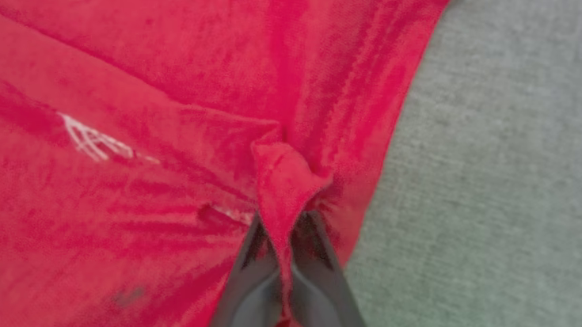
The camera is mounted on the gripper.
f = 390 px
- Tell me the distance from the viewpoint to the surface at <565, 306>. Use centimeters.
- 9.5cm.
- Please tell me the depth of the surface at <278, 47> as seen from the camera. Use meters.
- 0.105m.
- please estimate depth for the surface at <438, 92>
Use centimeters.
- 10.5cm.
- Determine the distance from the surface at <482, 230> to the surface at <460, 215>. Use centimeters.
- 0.7cm.
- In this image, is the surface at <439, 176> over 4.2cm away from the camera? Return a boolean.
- True
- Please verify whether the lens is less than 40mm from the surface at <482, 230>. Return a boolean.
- False
